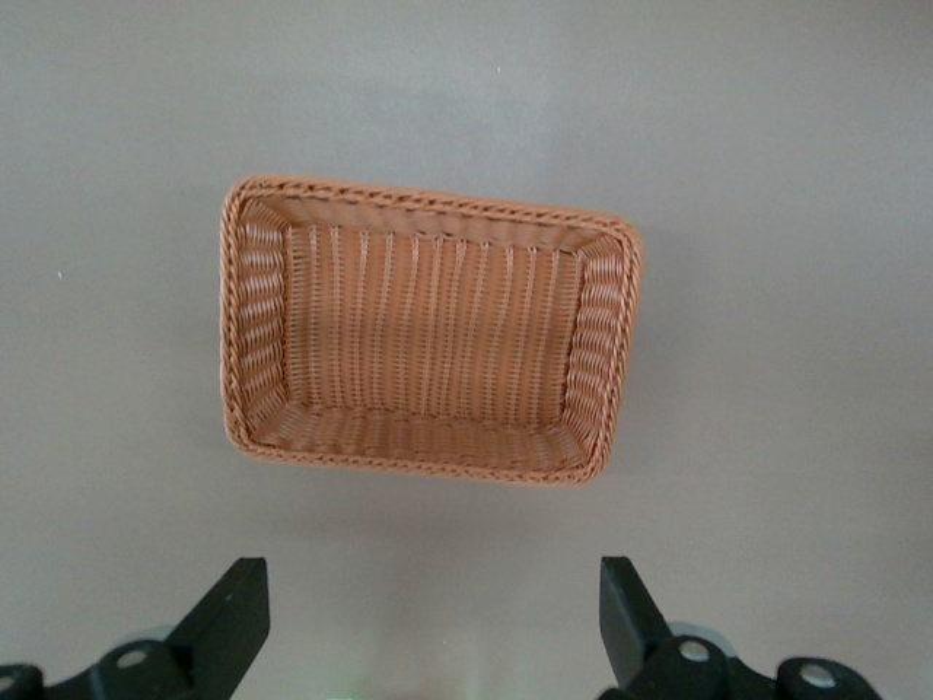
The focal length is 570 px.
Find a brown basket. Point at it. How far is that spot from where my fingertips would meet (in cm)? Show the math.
Where the fingertips would meet: pixel (435, 570), depth: about 16.4 cm
Brown basket: pixel (419, 331), depth: about 53.0 cm
Forward = object depth - fingertip depth = 53.0 - 16.4 = 36.6 cm
Right of the fingertips: about -3.8 cm
Down from the fingertips: about -8.5 cm
Straight-line distance = sqrt(forward^2 + right^2 + down^2) = sqrt(36.6^2 + (-3.8)^2 + (-8.5)^2) = 37.8 cm
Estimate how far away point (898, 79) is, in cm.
49.8
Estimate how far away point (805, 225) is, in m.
0.53
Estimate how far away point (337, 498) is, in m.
0.58
